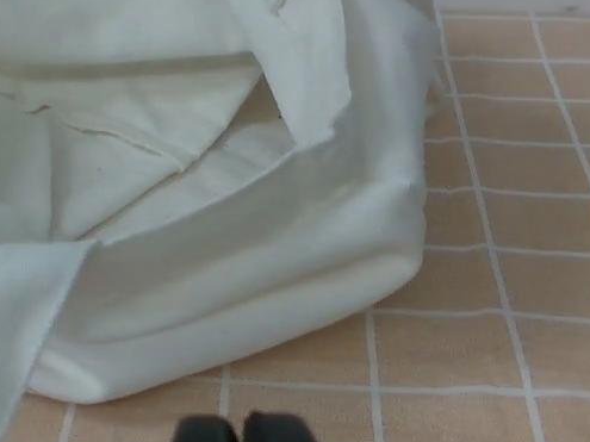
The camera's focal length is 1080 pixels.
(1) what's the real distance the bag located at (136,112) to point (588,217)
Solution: A string stretched from the bag located at (136,112) to point (588,217) would measure 17.7 cm.
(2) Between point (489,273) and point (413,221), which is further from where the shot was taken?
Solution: Seen from the camera, of point (413,221) and point (489,273) the further one is point (489,273).
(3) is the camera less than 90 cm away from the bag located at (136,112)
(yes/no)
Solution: yes
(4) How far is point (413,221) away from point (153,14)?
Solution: distance from point (413,221) to point (153,14) is roughly 15.7 cm
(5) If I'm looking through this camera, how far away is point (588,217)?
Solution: Seen from the camera, point (588,217) lies at a depth of 41.9 cm.
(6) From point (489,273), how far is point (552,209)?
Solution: Measured in 3D, the distance from point (489,273) to point (552,209) is 5.3 cm.
